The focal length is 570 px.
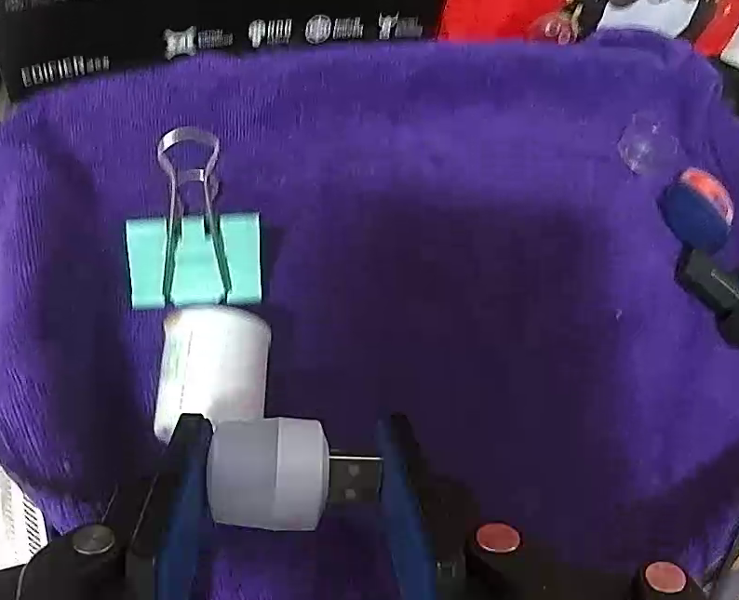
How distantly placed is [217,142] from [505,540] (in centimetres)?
16.8

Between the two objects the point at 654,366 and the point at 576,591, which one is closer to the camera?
the point at 576,591

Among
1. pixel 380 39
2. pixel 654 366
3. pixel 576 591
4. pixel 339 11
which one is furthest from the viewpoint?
pixel 380 39

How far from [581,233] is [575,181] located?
1.16 inches

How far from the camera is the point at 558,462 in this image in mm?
172

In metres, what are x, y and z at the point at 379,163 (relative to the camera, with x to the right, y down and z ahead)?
(0.004, -0.053, 0.219)

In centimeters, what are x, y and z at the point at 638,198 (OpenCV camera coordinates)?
(12.7, -4.6, 24.4)

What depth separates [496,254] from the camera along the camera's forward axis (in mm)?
209

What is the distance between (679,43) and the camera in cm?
25.9

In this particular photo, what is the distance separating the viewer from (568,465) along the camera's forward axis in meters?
0.172

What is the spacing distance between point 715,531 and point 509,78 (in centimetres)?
20.2

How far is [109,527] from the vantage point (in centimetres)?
7.6

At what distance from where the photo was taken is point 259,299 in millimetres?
177

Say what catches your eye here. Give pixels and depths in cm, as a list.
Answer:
- grey USB plug (270, 474): 10.1 cm
- teal binder clip (195, 258): 16.6 cm
- purple towel (442, 216): 21.2 cm
- white cylinder (211, 367): 13.8 cm

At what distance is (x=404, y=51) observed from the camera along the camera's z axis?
0.212m

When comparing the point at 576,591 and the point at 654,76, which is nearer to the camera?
the point at 576,591

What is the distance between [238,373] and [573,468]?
0.111 m

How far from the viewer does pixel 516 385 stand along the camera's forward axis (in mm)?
183
